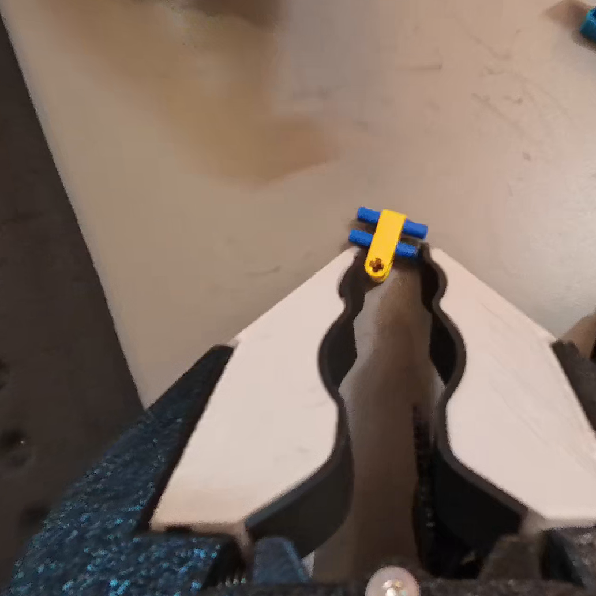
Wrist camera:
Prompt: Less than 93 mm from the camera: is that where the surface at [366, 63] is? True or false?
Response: False.

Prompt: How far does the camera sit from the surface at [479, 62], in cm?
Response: The surface at [479, 62] sits about 16.0 cm away.

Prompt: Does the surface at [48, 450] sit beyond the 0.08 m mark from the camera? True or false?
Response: True.

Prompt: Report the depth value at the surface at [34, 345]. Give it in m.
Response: The camera is 0.155 m from the surface at [34, 345].

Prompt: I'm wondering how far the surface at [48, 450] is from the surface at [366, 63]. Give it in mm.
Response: Looks like 160 mm.

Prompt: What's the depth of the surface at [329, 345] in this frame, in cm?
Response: It's roughly 9.6 cm from the lens.

